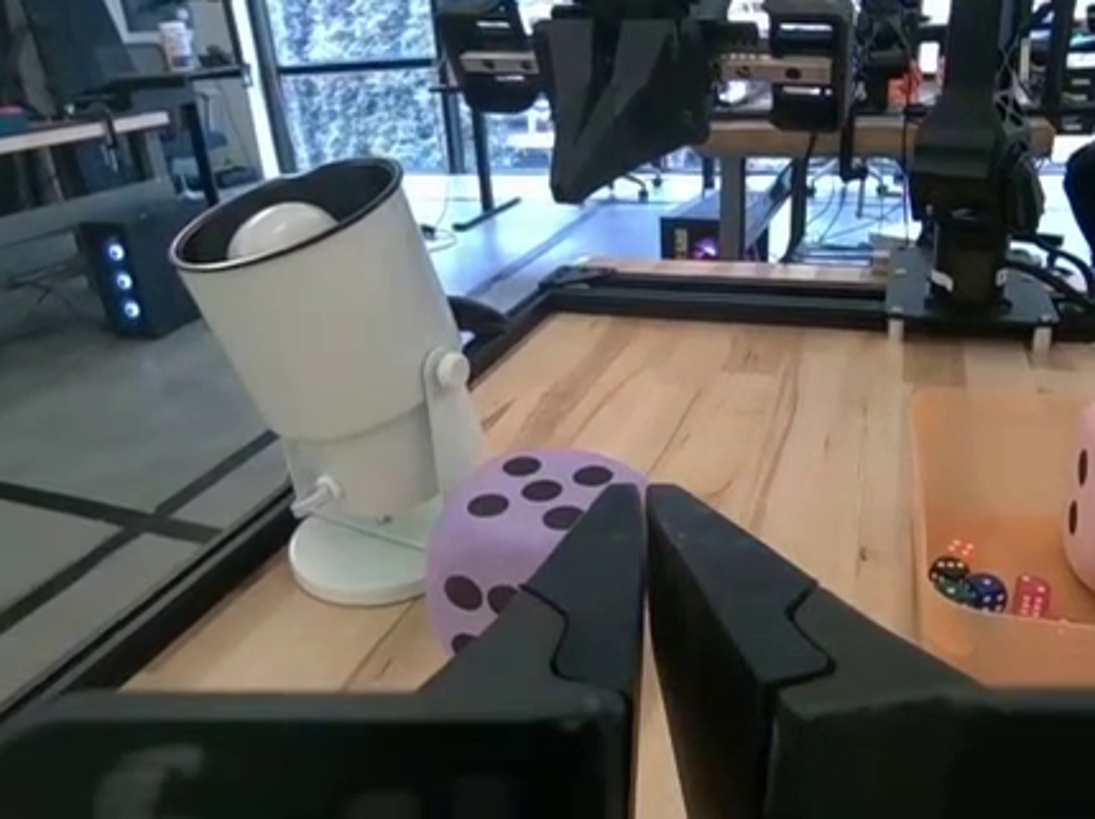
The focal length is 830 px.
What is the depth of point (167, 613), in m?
0.390
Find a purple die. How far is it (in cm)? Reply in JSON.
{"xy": [514, 509], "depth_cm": 32.9}
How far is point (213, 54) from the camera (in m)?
3.861
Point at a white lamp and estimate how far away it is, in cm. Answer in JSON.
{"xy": [305, 266], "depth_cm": 32.9}
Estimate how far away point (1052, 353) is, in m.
0.630
